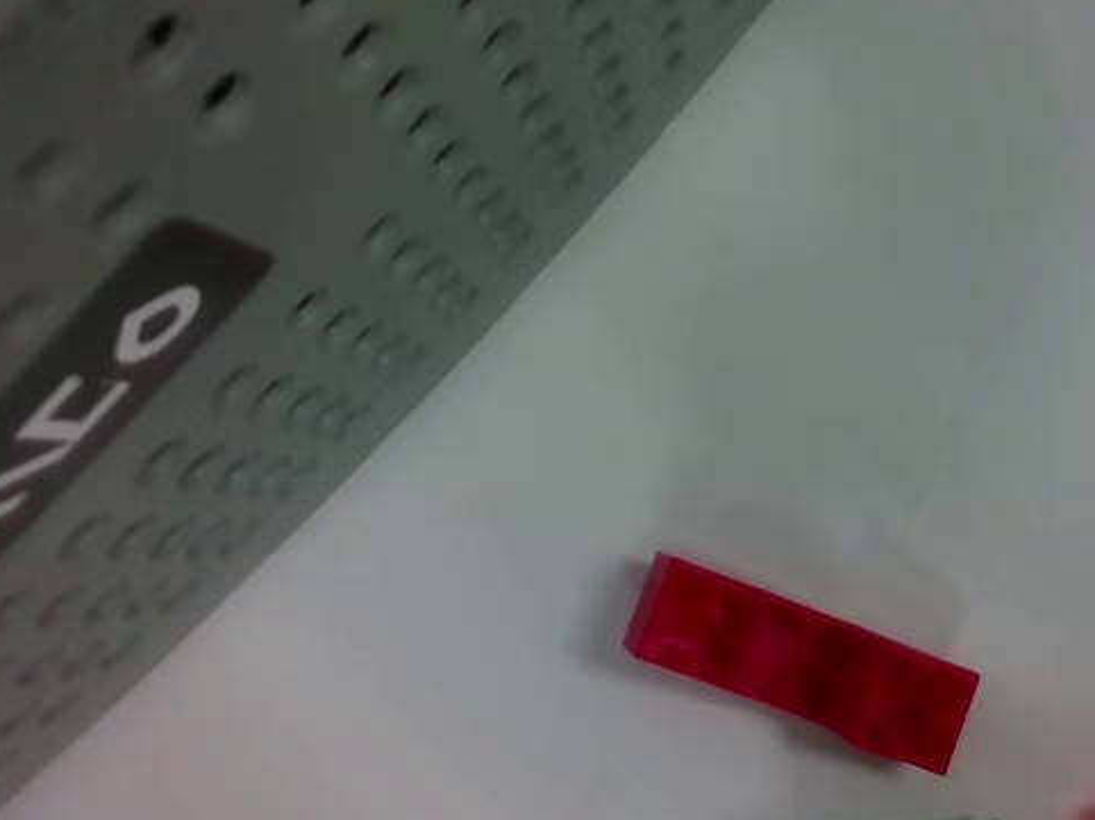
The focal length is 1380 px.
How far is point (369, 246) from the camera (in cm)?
14.2
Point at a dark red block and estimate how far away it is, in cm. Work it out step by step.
Position in the image: (703, 623)
Edges: (641, 600), (962, 728)
Apparent size = √((962 − 641)² + (728 − 600)²) = 346 px
True size ≈ 4.9 cm
Distance = focal length × true size ÷ apparent size = 1380 × 4.9 ÷ 346 = 19.5 cm
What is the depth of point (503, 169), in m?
0.157
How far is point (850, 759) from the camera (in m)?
0.206
